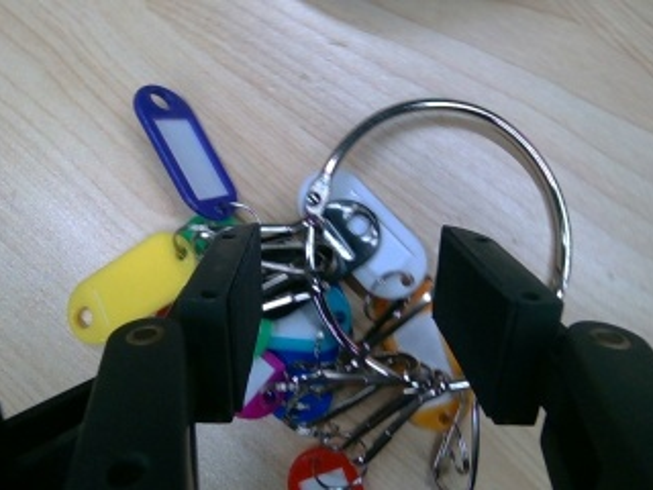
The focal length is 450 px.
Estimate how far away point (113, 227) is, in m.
0.144
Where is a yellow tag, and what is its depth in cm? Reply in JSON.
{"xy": [125, 286], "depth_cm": 13.6}
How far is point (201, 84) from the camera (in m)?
0.147
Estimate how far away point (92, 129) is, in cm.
14.6
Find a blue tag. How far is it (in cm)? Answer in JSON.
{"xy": [186, 150], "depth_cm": 13.6}
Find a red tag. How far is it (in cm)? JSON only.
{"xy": [325, 470], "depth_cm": 13.5}
